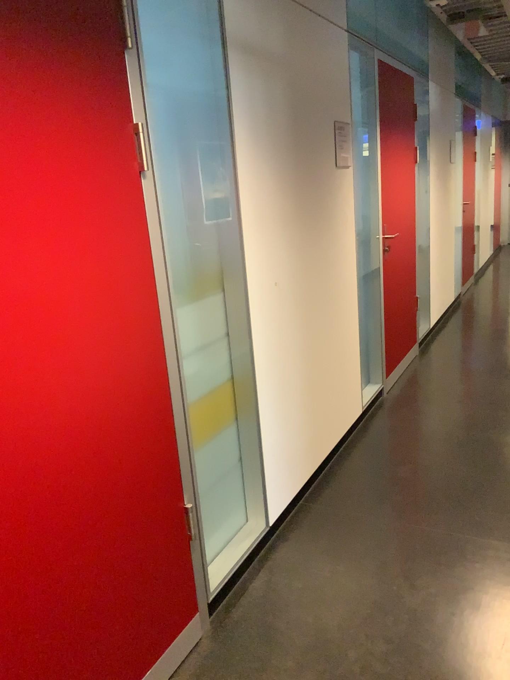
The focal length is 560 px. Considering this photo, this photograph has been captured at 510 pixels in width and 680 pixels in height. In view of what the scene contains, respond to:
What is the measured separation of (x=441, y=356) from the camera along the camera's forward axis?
4.51 m

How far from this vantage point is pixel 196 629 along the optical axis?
1.84 m

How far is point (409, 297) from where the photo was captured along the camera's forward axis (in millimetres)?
4344

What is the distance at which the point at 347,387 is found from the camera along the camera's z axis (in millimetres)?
3133

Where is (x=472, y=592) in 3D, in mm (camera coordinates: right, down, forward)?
(762, 904, 1966)

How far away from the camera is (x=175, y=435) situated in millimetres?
1719

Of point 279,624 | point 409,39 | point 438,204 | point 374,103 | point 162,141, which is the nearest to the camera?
point 162,141

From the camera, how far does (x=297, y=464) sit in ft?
8.50

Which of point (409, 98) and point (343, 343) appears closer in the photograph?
point (343, 343)

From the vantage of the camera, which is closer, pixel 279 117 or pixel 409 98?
pixel 279 117

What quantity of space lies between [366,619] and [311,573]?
0.96ft

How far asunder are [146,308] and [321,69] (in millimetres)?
1634

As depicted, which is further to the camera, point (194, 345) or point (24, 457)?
point (194, 345)

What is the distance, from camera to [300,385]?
8.41 feet

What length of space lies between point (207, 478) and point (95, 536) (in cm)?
72

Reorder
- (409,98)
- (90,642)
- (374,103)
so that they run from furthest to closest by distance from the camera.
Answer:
(409,98) > (374,103) > (90,642)

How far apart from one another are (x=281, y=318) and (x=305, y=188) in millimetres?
602

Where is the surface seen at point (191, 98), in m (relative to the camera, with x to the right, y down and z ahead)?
(-0.21, -0.78, 1.89)

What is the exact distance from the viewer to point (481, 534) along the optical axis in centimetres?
227

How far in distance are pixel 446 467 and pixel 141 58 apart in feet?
7.50

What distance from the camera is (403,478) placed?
9.04 feet

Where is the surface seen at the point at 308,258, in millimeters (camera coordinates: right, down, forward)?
(247, -340, 2566)

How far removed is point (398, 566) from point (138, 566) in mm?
1048
